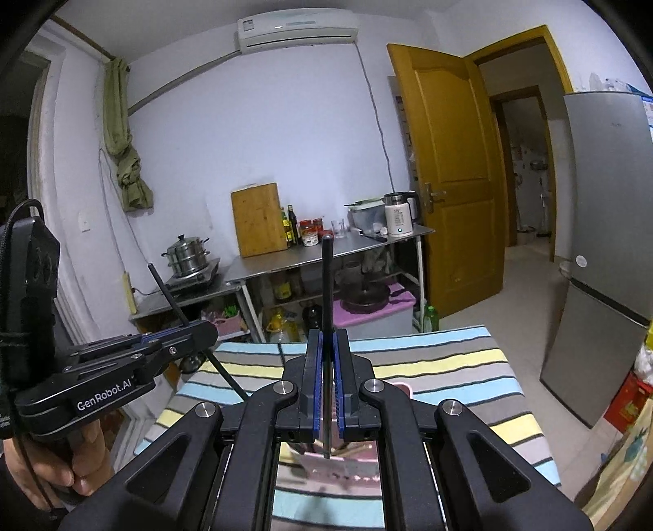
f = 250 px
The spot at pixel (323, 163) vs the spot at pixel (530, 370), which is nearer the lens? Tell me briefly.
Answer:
The nearer one is the spot at pixel (530, 370).
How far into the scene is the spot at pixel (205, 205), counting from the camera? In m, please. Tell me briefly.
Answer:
Close to 1.49 metres.
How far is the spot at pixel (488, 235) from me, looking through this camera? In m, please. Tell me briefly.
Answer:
Looks like 1.61 metres.
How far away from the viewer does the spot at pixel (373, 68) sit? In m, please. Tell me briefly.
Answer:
The camera is 1.37 metres from the spot at pixel (373, 68).
